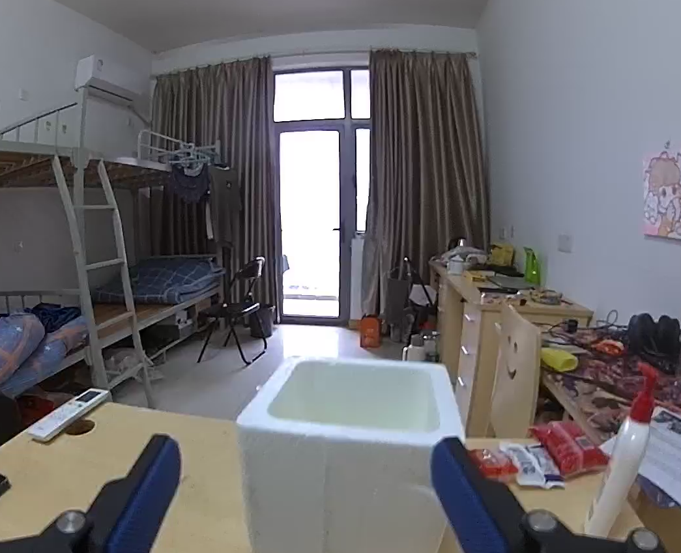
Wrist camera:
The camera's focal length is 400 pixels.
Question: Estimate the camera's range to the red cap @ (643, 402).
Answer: about 0.30 m

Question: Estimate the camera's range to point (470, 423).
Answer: about 1.66 m

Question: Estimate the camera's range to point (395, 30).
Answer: about 3.41 m

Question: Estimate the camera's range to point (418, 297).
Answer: about 3.06 m

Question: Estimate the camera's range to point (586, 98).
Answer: about 1.49 m

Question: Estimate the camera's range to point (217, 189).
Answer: about 3.35 m

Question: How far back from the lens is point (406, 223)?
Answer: about 3.58 m

